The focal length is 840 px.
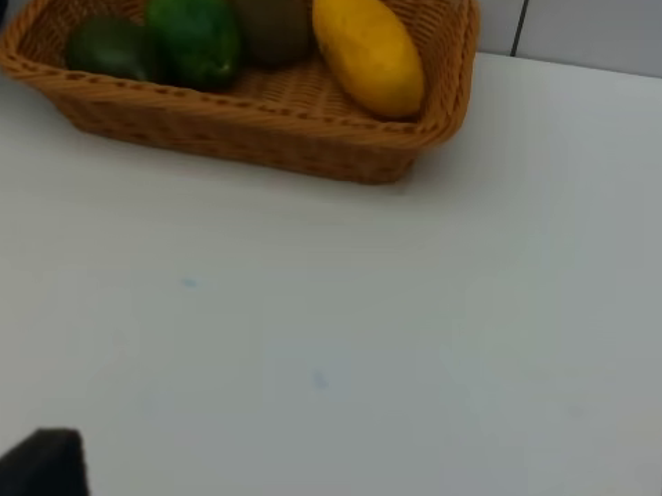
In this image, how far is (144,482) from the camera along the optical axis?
1.346ft

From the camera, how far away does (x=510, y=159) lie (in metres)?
0.593

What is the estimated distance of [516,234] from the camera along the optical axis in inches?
21.39

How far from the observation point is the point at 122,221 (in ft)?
1.737

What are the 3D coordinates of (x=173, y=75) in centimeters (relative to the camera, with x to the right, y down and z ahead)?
(-11.1, -12.2, 59.9)

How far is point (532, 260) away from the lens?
1.732 ft

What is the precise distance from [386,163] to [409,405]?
16.4 cm

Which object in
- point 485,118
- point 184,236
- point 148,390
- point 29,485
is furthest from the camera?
point 485,118

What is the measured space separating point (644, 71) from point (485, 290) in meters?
0.279

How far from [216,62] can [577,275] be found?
284 mm

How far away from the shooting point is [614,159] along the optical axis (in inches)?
23.63

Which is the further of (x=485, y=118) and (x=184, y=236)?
(x=485, y=118)

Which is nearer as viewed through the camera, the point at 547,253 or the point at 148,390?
the point at 148,390

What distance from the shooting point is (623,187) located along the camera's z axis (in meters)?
0.580

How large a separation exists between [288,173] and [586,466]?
0.872 ft

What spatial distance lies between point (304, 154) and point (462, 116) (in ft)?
0.338

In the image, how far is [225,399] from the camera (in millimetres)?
445

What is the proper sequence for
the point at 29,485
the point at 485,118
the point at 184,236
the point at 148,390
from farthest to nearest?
the point at 485,118 > the point at 184,236 > the point at 148,390 > the point at 29,485

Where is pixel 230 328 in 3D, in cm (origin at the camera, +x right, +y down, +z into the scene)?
(-5.7, 4.5, 47.7)

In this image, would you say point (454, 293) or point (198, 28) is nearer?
point (454, 293)

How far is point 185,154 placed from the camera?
57.4 centimetres

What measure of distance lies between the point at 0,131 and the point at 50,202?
0.260ft

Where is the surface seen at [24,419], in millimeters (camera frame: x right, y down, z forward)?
(-154, 86, 431)
